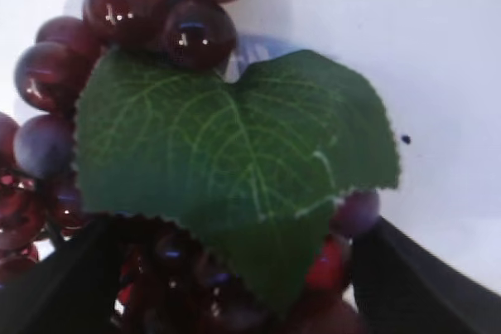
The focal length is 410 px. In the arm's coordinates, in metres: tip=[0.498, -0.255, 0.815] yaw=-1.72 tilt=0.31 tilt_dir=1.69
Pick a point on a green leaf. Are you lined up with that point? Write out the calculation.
Green leaf: pixel (236, 162)
Going straight down, the gripper lands at: (233, 223)
Gap right in the picture ≈ 0.008 m
Gap up in the picture ≈ 0.039 m
Picture right, in the arm's axes = (cos(yaw), sin(yaw)) = (cos(-1.72), sin(-1.72)) = (-0.149, -0.989)
Picture up, in the arm's axes = (-sin(yaw), cos(yaw)) = (0.989, -0.149)
Move = gap right · picture right + gap up · picture up = 0.008 · (-0.149, -0.989) + 0.039 · (0.989, -0.149) = (0.037, -0.014) m
Target = tip + move = (0.498, -0.255) + (0.037, -0.014) = (0.535, -0.269) m
Distance to move = √(0.037² + (-0.014)²) = 0.040 m
Lined up (within 0.02 m)? 0.040 ≥ 0.02, so no
